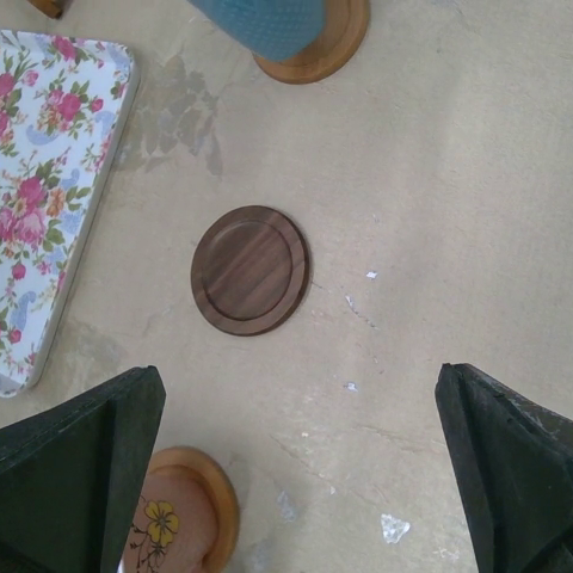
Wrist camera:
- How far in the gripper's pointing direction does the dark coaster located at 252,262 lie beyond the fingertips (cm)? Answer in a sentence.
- In the gripper's forward direction, the gap from the tips to the dark coaster located at 252,262 measures 16.9 cm.
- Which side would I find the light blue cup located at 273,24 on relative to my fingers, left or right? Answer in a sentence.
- Relative to the gripper, the light blue cup located at 273,24 is on the left.
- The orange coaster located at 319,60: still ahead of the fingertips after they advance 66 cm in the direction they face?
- No.
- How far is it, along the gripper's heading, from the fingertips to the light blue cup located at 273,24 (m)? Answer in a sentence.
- Counting only the direction the gripper points, the light blue cup located at 273,24 is ahead of the jaw tips by 0.223 m.
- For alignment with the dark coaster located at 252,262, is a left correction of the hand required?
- Yes.
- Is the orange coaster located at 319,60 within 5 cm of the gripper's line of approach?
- Yes.
